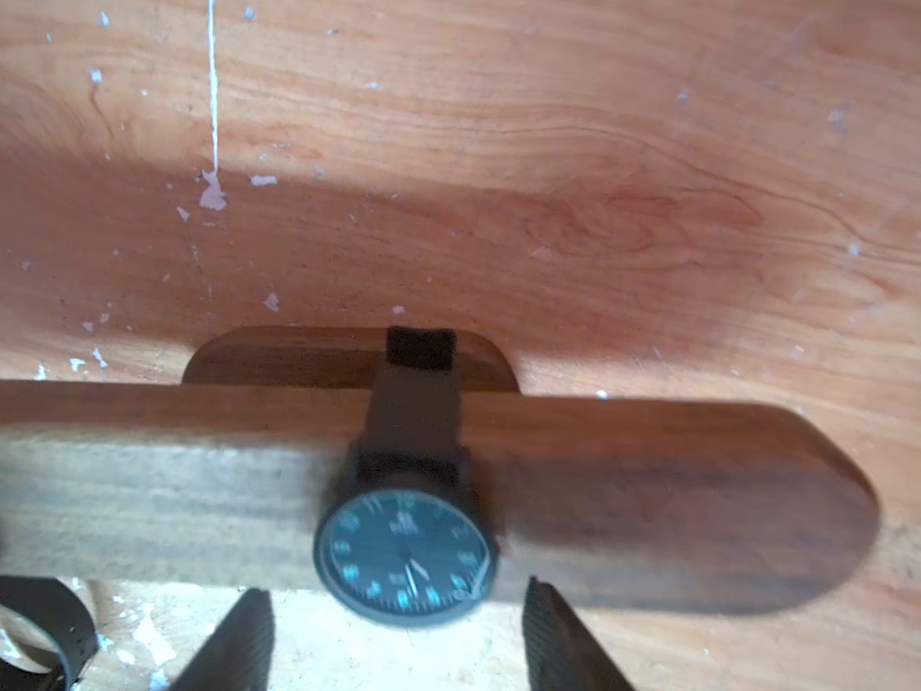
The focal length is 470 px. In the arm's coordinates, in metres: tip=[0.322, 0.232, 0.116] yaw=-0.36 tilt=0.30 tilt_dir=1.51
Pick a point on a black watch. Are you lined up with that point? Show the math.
Black watch: at (405, 556)
Going straight down, the gripper lands at: (408, 581)
Offset right in the picture ≈ 0.000 m
Offset up in the picture ≈ 0.006 m
Picture right, in the arm's axes = (cos(yaw), sin(yaw)) = (cos(-0.36), sin(-0.36)) = (0.936, -0.352)
Picture up, in the arm's axes = (-sin(yaw), cos(yaw)) = (0.352, 0.936)
Move = offset right × picture right + offset up × picture up = 0.000 × (0.936, -0.352) + 0.006 × (0.352, 0.936) = (0.002, 0.006) m
Goal = tip + move = (0.322, 0.232) + (0.002, 0.006) = (0.324, 0.238) m
Distance to move = √(0.002² + 0.006²) = 0.006 m
Lined up (within 0.02 m)? 0.006 < 0.02, so yes
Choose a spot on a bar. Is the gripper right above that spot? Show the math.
Bar: at (106, 489)
Going straight down, the gripper lands at: (408, 581)
Offset right in the picture ≈ -0.072 m
Offset up in the picture ≈ 0.015 m
Picture right, in the arm's axes = (cos(yaw), sin(yaw)) = (cos(-0.36), sin(-0.36)) = (0.936, -0.352)
Picture up, in the arm's axes = (-sin(yaw), cos(yaw)) = (0.352, 0.936)
Move = offset right × picture right + offset up × picture up = -0.072 × (0.936, -0.352) + 0.015 × (0.352, 0.936) = (-0.062, 0.039) m
Goal = tip + move = (0.322, 0.232) + (-0.062, 0.039) = (0.260, 0.271) m
Distance to move = √((-0.062)² + 0.039²) = 0.073 m
Lined up (within 0.02 m)? 0.073 ≥ 0.02, so no
